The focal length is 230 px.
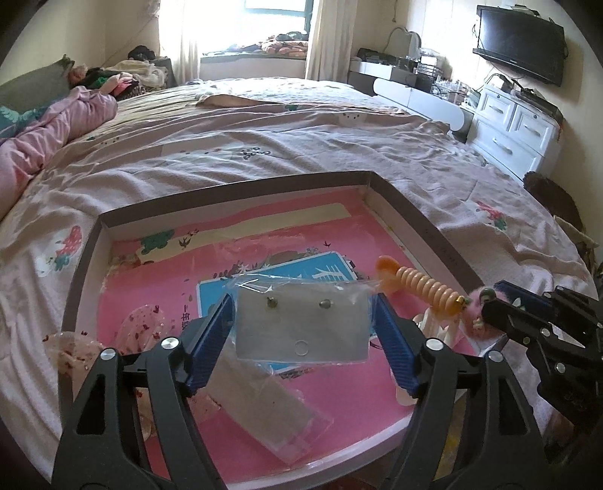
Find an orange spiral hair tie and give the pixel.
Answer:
(426, 287)

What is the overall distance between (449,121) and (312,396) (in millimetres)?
1668

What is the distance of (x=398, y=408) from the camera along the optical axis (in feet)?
0.36

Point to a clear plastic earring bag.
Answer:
[302,320]

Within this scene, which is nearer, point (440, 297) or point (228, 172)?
point (440, 297)

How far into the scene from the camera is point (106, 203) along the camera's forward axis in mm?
225

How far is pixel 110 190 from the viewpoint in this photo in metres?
0.25

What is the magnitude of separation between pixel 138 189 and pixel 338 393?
32.1 cm

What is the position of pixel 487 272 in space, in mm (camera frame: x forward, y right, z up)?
(197, 210, -36)

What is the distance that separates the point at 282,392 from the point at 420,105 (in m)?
1.91

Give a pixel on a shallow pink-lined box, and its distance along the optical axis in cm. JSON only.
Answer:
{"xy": [426, 226], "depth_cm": 19.7}

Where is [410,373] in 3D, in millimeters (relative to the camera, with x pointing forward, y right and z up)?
(63, 38, -45)

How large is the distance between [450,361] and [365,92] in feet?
8.63

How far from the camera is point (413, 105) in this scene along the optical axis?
1.43 m

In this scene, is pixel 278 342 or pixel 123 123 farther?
pixel 123 123

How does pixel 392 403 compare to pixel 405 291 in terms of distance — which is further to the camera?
pixel 405 291

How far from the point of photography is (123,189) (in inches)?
9.95

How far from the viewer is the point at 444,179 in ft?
1.10

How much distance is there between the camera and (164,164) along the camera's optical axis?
30.8 cm

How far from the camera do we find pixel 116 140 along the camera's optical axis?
1.245ft
